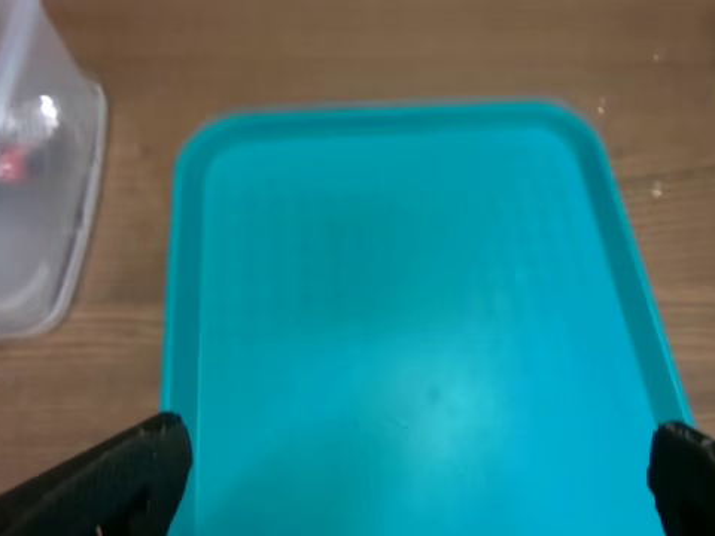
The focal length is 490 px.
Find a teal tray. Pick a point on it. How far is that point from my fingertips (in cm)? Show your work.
Where the fingertips would meet: pixel (416, 440), depth ≈ 9.5 cm
Teal tray: pixel (422, 389), depth ≈ 29.4 cm
Ahead = object depth - fingertip depth = 29.4 - 9.5 = 19.9 cm
Right of the fingertips ≈ 0.2 cm
Down from the fingertips ≈ 3.9 cm
Distance = √(ahead² + right² + down²) = √(19.9² + 0.2² + 3.9²) = 20.3 cm
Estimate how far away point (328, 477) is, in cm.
27.1
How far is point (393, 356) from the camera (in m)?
0.300
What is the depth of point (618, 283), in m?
0.330
